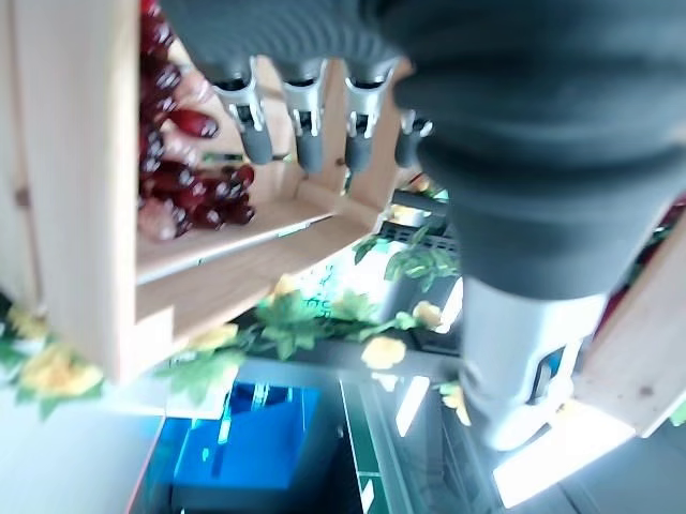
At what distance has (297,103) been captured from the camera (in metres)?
0.173

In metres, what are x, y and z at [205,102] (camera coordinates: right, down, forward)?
(-0.115, -0.138, 0.267)

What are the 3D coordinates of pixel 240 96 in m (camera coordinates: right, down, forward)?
(-0.040, -0.066, 0.123)

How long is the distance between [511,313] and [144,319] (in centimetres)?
18.4

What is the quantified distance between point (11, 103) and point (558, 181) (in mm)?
191

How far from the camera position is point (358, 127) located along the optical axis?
0.611 feet

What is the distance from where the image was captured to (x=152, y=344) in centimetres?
19.5

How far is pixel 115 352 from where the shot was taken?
17.8 cm

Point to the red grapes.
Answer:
[178, 180]

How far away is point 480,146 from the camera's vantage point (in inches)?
2.52

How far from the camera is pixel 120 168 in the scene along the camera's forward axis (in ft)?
0.416

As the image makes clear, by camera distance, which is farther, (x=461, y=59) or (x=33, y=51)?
(x=33, y=51)

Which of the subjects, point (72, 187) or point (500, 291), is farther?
point (72, 187)

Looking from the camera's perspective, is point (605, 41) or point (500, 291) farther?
point (500, 291)

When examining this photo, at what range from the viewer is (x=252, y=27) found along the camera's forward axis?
0.083 meters

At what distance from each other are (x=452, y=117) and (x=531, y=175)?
0.018m

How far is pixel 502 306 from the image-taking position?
0.307 ft
